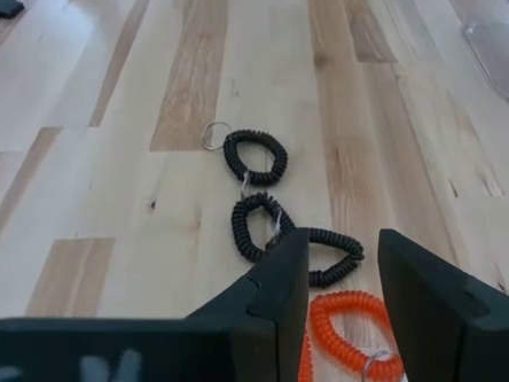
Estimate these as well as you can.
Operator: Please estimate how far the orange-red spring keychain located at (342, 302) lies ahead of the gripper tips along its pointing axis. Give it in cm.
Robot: 7.8
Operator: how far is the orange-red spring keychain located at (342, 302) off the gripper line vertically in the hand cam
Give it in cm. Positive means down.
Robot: 8.5
